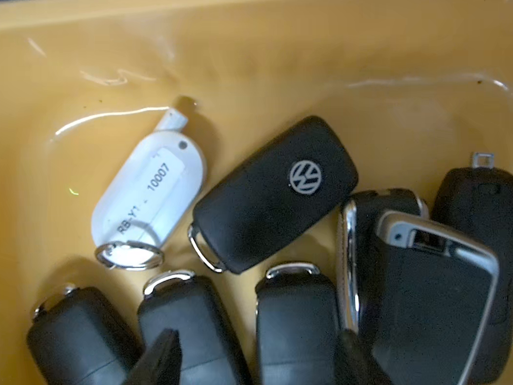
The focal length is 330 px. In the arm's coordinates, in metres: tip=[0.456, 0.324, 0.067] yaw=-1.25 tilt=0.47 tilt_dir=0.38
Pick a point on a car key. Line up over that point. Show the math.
Car key: at (296, 350)
Spot straight below the gripper: (272, 305)
Gap right in the picture ≈ 0.010 m
Gap up in the picture ≈ -0.015 m
Picture right, in the arm's axes = (cos(yaw), sin(yaw)) = (cos(-1.25), sin(-1.25)) = (0.315, -0.949)
Picture up, in the arm's axes = (-sin(yaw), cos(yaw)) = (0.949, 0.315)
Move = gap right × picture right + gap up × picture up = 0.010 × (0.315, -0.949) + (-0.015) × (0.949, 0.315) = (-0.011, -0.014) m
Target = tip + move = (0.456, 0.324) + (-0.011, -0.014) = (0.445, 0.310) m
Length of the move = √((-0.011)² + (-0.014)²) = 0.018 m
Lined up before the move (within 0.02 m)? 0.018 < 0.02, so yes
